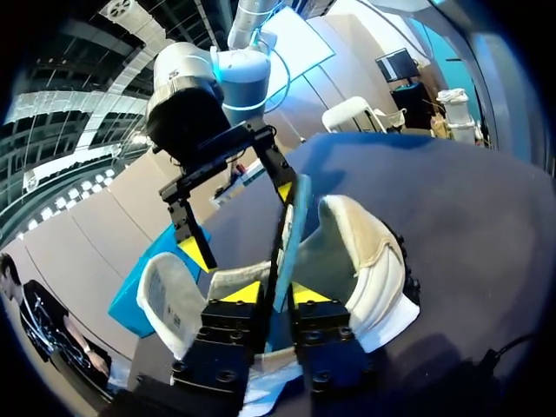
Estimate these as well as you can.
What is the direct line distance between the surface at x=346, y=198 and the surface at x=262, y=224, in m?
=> 0.360m.
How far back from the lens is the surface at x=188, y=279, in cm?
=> 12.4cm.
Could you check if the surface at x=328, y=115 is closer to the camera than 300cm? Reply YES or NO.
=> YES.
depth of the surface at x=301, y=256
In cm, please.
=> 14.4cm.
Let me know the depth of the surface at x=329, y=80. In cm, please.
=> 159.8cm.
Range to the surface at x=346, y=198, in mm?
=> 101mm.
